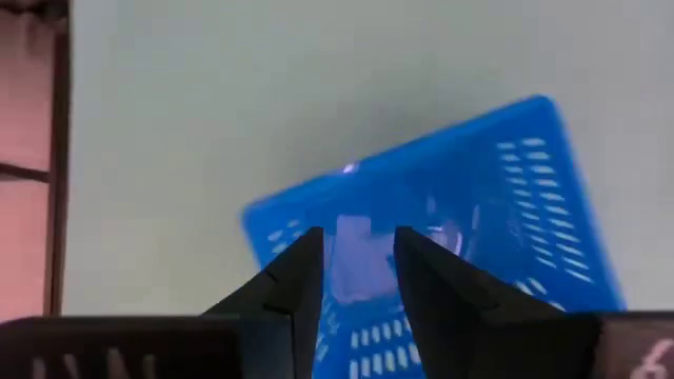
How far do I shift left or right to line up with the blue basket located at (478, 183)?
(a) 73 mm to the right
(b) 73 mm to the left
=> (a) 73 mm to the right
Find the distance between the blue basket located at (478, 183) and the camera.
(a) 137 mm
(b) 204 mm
(c) 92 mm
=> (b) 204 mm
